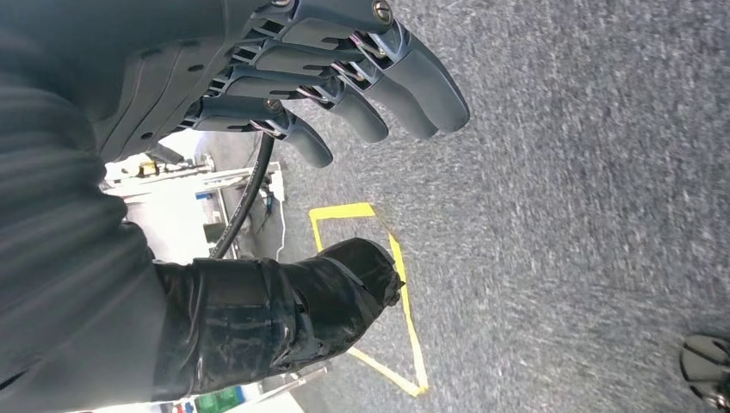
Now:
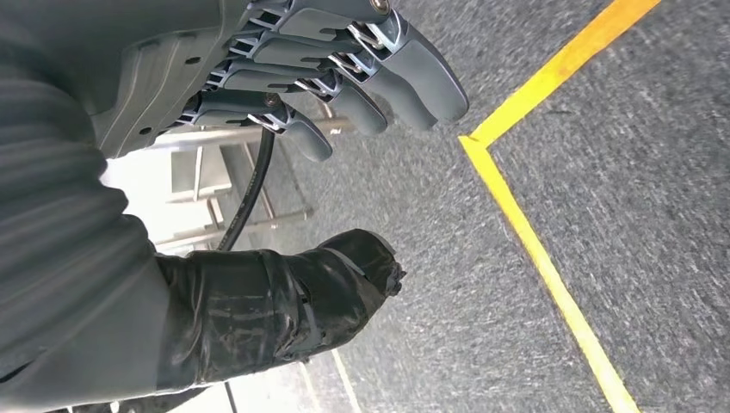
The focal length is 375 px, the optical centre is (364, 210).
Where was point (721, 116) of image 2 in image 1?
out of view
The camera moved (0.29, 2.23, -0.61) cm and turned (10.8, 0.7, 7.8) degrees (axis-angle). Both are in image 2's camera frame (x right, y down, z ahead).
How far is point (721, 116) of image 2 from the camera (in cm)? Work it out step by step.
Match in image 1: out of view, so can't triangulate
Depth by eye ≈ 40.6 cm
